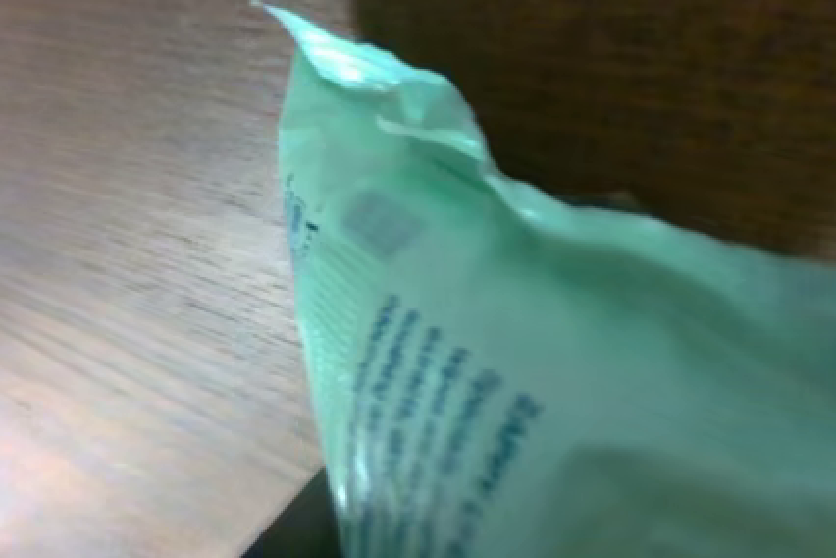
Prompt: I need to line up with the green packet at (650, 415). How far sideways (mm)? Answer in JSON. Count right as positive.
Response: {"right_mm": 17}

